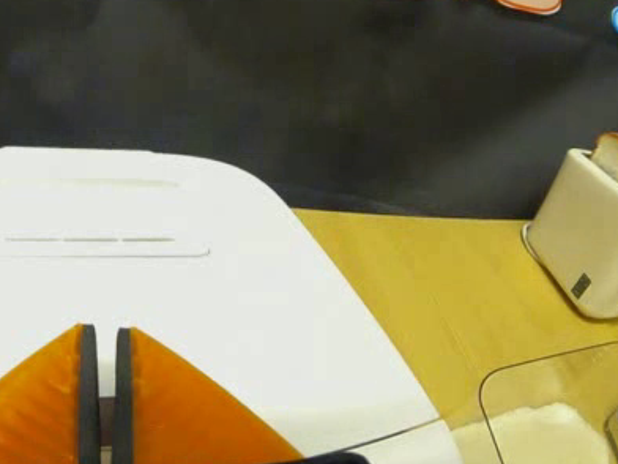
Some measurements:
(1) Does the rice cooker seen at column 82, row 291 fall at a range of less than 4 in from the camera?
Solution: no
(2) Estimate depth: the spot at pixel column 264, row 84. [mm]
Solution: 638 mm
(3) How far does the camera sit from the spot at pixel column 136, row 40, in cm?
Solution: 57.0 cm
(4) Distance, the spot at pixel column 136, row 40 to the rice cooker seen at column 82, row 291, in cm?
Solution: 50.0 cm
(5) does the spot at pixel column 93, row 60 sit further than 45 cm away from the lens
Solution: yes
